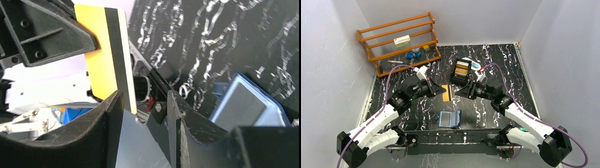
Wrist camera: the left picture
Measured at the fingertips, my distance to the card at pixel (103, 52) is 50 millimetres.
